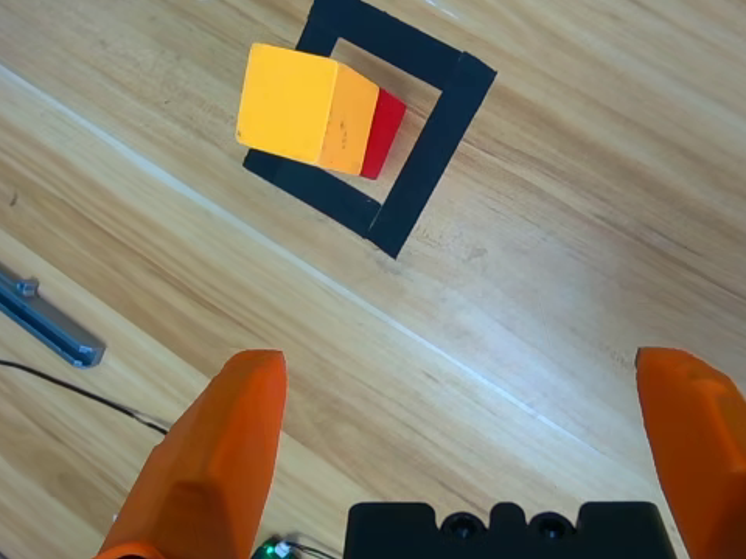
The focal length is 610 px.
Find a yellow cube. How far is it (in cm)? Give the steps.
Location: (308, 106)
Edges: (243, 93), (371, 123)
Size in the image = sqrt((371 - 243)^2 + (123 - 93)^2) = 131 px
Real size: about 5.2 cm
Distance = focal length * real size / size in the image = 610 * 5.2 / 131 = 24.2 cm
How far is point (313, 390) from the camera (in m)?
0.338
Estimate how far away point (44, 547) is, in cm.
41.4
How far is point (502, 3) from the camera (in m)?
0.280
